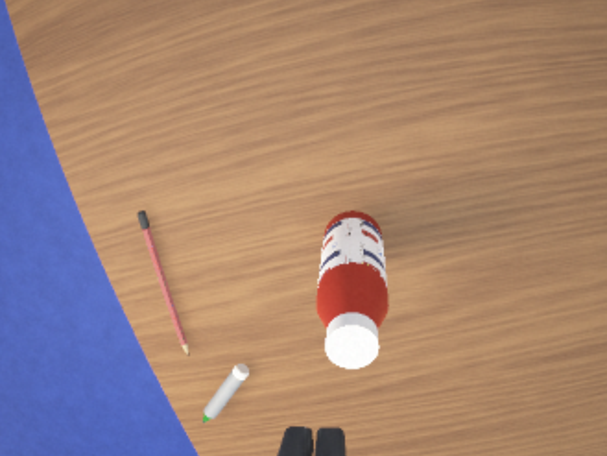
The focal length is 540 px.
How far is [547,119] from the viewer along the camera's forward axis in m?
0.375

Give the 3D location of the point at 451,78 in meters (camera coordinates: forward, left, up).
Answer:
(0.372, -0.104, 0.110)

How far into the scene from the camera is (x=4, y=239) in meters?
1.552

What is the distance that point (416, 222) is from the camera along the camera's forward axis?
420mm

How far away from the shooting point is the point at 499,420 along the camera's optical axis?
0.496 m

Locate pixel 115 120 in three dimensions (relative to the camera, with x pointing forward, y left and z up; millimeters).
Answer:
(406, 148, 87)

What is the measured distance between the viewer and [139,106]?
15.73 inches

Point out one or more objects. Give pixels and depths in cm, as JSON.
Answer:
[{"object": "pencil", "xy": [161, 277], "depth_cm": 45.1}, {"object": "marker", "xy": [226, 392], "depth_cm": 48.8}, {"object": "bottle", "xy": [353, 288], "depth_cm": 31.8}]

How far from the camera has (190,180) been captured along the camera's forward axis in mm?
421

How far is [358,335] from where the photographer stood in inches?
11.48

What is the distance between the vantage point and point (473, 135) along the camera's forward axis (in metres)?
0.387
